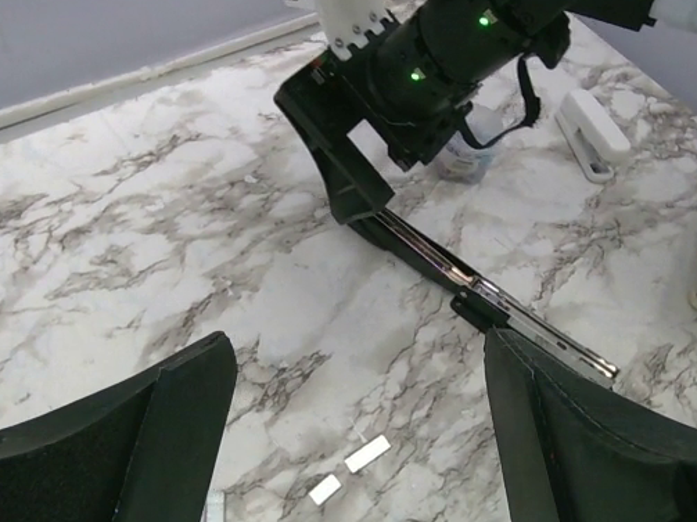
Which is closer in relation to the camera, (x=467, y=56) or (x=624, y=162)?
(x=467, y=56)

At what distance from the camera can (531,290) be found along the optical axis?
0.481 metres

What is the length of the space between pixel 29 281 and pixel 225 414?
36.2 centimetres

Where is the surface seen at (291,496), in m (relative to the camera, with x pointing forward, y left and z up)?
(0.372, 0.039, -0.162)

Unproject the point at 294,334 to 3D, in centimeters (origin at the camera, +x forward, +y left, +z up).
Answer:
(43.5, 4.2, -5.8)

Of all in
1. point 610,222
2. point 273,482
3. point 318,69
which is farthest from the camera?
point 610,222

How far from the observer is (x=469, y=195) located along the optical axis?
0.530m

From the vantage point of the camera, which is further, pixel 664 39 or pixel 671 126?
pixel 664 39

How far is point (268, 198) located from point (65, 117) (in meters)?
0.210

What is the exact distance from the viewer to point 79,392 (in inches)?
15.50

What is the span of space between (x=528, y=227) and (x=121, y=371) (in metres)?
0.376

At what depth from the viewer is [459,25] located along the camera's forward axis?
0.282 meters

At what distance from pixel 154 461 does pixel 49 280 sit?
0.393 metres

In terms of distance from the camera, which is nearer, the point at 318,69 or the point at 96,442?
the point at 96,442

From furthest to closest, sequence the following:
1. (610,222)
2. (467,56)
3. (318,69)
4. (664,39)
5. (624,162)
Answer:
1. (664,39)
2. (624,162)
3. (610,222)
4. (318,69)
5. (467,56)

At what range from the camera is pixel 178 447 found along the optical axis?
10.8cm

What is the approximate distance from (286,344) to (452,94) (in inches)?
8.85

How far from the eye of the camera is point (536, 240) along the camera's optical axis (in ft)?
1.677

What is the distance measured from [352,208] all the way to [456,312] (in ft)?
0.440

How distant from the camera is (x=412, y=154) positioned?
356 mm

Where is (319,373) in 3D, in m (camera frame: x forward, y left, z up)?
(0.420, 0.022, -0.087)

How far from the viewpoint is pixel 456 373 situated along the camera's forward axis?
1.417 feet

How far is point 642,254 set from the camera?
1.696 feet
